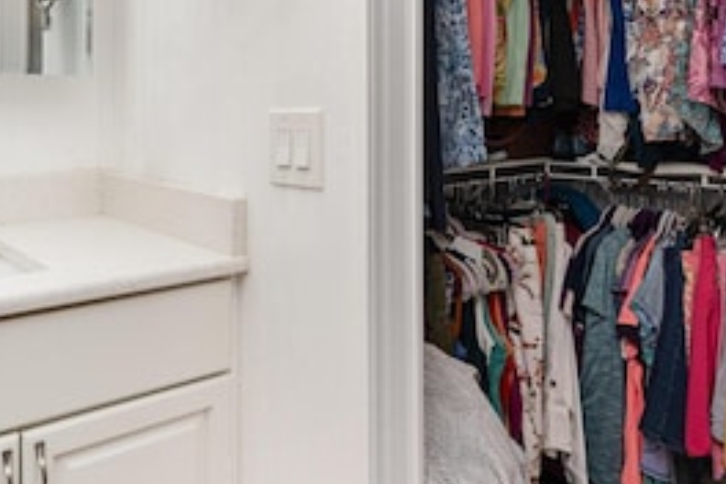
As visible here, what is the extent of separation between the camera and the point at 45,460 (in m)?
1.13

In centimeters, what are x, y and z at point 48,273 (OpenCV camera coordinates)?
(-54, 5, 116)

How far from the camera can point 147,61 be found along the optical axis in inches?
61.0

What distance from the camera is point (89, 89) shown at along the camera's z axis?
166 cm

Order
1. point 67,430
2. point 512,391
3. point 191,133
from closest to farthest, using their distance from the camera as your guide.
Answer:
point 67,430 < point 191,133 < point 512,391

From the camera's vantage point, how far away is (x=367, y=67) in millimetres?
1053

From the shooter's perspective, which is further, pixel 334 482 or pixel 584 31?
pixel 584 31

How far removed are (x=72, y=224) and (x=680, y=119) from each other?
5.24 feet

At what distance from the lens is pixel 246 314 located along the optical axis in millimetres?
1362

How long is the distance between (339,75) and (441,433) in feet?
2.55

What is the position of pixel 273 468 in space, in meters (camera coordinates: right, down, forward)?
(-0.17, 0.39, 1.35)

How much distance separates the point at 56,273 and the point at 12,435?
0.25 m

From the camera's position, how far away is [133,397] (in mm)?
1231

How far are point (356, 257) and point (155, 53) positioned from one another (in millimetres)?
742

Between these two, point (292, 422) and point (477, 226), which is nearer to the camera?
point (292, 422)

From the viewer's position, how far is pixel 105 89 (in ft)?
5.50

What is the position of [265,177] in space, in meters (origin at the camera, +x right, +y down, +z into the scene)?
(-0.18, -0.12, 1.27)

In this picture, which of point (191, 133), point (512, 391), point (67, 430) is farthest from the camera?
point (512, 391)

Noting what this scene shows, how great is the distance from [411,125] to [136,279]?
52cm

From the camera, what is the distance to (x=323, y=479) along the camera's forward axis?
49.1 inches

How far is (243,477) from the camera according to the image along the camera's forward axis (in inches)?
55.8

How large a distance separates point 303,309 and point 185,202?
363mm
